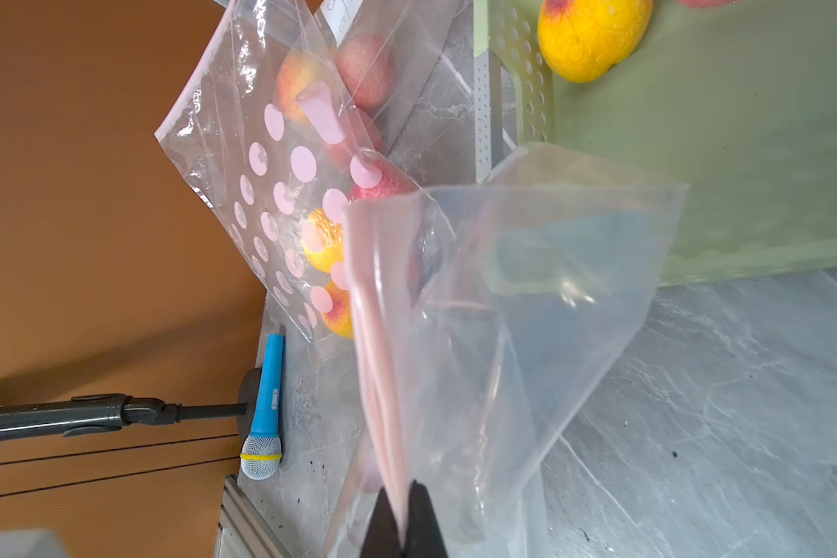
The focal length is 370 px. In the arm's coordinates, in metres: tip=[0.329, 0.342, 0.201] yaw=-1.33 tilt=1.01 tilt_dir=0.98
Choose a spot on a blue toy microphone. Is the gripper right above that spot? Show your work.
Blue toy microphone: at (262, 450)
Going straight down, the gripper lands at: (636, 437)
Offset right in the image ≈ -0.421 m
Offset up in the image ≈ -0.055 m
Image right, in the arm's axes = (cos(yaw), sin(yaw)) = (cos(-1.33), sin(-1.33)) = (0.238, -0.971)
Image up, in the arm's axes = (-sin(yaw), cos(yaw)) = (0.971, 0.238)
Move = offset right × image right + offset up × image up = -0.421 × (0.238, -0.971) + (-0.055) × (0.971, 0.238) = (-0.154, 0.396) m
Goal = tip + move = (0.329, 0.342) + (-0.154, 0.396) = (0.175, 0.738) m
Distance to move = √((-0.154)² + 0.396²) = 0.425 m
Lined up (within 0.02 m)? 0.425 ≥ 0.02, so no
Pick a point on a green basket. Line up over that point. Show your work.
Green basket: at (776, 99)
Going straight down, the gripper lands at: (636, 437)
Offset right in the image ≈ 0.083 m
Offset up in the image ≈ 0.161 m
Image right, in the arm's axes = (cos(yaw), sin(yaw)) = (cos(-1.33), sin(-1.33)) = (0.238, -0.971)
Image up, in the arm's axes = (-sin(yaw), cos(yaw)) = (0.971, 0.238)
Move = offset right × image right + offset up × image up = 0.083 × (0.238, -0.971) + 0.161 × (0.971, 0.238) = (0.176, -0.042) m
Goal = tip + move = (0.329, 0.342) + (0.176, -0.042) = (0.505, 0.300) m
Distance to move = √(0.176² + (-0.042)²) = 0.181 m
Lined up already (within 0.02 m)? 0.181 ≥ 0.02, so no
